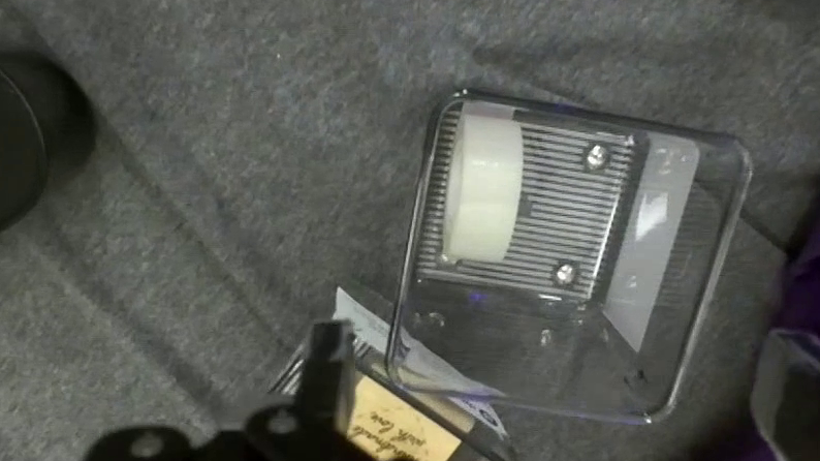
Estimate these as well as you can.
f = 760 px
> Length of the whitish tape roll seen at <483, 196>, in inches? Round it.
2 inches
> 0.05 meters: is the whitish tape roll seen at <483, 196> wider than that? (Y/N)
N
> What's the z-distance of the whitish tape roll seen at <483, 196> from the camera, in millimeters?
259 millimeters
